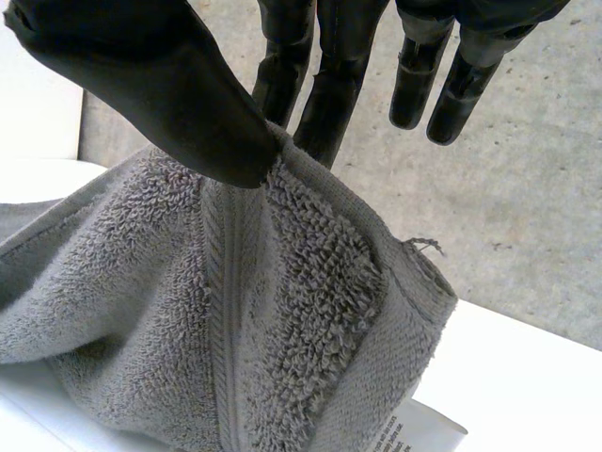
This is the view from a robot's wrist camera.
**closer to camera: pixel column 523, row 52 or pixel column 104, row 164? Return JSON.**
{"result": "pixel column 523, row 52"}

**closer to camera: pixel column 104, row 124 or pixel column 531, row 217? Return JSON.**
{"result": "pixel column 531, row 217"}

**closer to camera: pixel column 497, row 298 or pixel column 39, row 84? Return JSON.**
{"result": "pixel column 497, row 298"}

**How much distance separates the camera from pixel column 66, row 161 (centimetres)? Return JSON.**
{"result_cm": 90.1}

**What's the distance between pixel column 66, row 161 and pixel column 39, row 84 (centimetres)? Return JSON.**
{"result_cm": 17.9}

